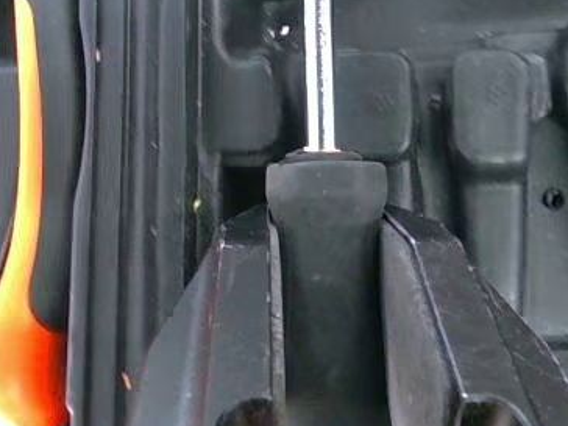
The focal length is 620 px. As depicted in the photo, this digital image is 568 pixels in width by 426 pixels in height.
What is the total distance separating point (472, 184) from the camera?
0.10 metres

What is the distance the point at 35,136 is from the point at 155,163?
0.091 ft

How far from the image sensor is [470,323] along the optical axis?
6.8 centimetres

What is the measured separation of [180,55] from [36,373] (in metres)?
0.06

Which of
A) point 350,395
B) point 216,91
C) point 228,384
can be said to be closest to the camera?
point 228,384

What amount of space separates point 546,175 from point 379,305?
4.1cm

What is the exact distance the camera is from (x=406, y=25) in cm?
11.7

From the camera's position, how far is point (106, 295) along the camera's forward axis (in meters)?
0.10

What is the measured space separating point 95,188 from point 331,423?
56mm

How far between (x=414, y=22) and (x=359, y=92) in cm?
2.2

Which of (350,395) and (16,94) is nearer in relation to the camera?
(350,395)

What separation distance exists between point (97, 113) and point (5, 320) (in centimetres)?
4.2

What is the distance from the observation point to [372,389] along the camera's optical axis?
0.09m

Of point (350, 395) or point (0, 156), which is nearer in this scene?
point (350, 395)

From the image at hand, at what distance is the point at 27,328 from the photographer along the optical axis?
4.38 inches

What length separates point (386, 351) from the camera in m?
0.09

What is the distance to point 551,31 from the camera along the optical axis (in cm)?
11.0

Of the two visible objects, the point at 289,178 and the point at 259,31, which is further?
the point at 259,31

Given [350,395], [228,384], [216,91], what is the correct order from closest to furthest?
[228,384], [350,395], [216,91]

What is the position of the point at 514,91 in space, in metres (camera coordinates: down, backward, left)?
(-0.020, -0.101, -0.038)

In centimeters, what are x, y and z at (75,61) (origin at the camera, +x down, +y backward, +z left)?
(-2.9, -11.5, 3.9)

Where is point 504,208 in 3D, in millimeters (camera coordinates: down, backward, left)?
(-1, -103, -37)

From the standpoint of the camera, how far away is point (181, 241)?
10.2 cm
